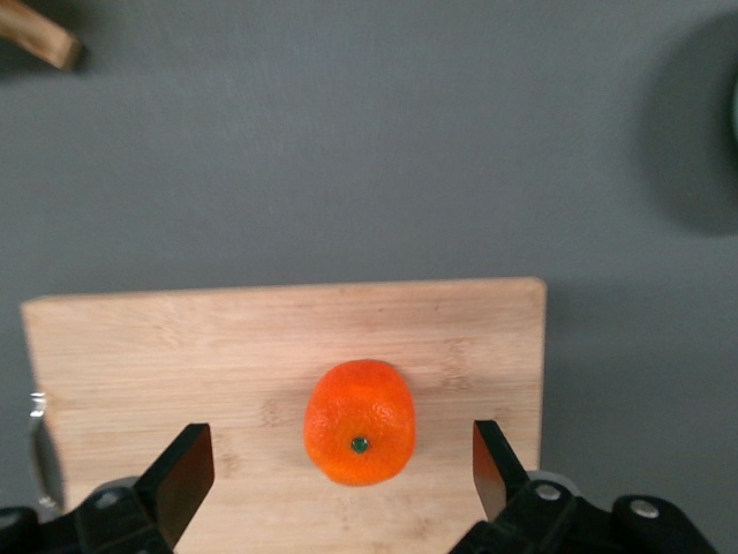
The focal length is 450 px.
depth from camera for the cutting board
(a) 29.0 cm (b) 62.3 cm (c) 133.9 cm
(a)
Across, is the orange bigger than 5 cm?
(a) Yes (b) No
(a)
